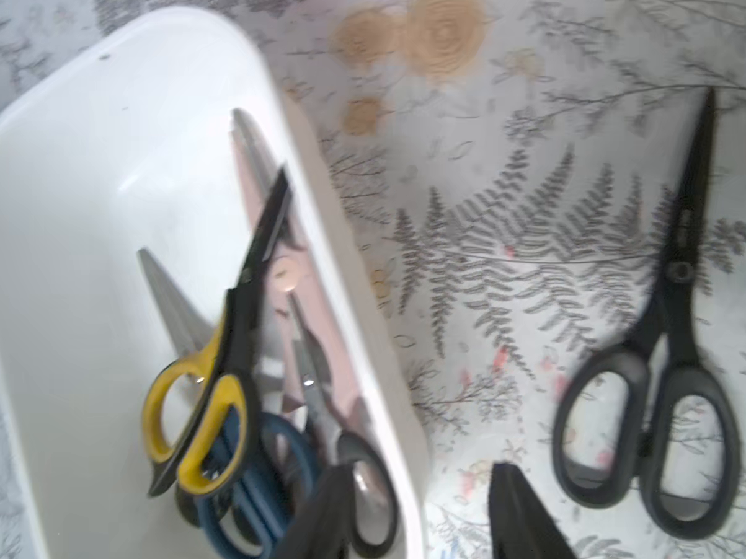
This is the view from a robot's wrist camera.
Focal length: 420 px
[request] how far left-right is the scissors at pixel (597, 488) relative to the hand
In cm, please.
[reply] right: 7.6
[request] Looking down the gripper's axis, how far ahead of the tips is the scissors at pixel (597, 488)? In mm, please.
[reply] 56
